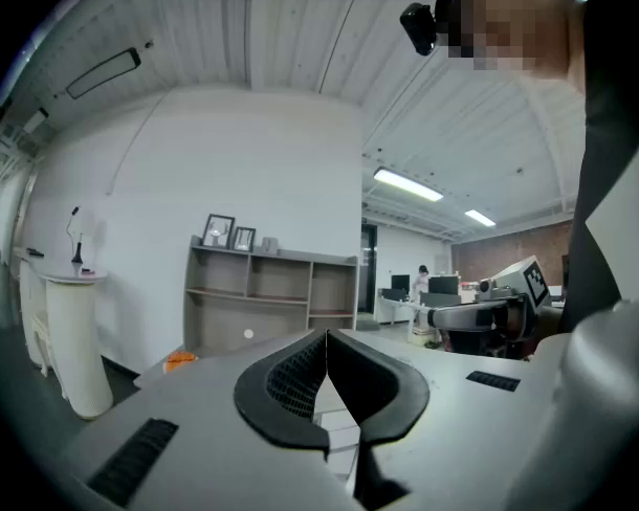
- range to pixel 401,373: 0.051 metres
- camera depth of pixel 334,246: 0.972 metres
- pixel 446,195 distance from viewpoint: 2.389 metres
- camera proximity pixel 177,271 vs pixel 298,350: pixel 298,350
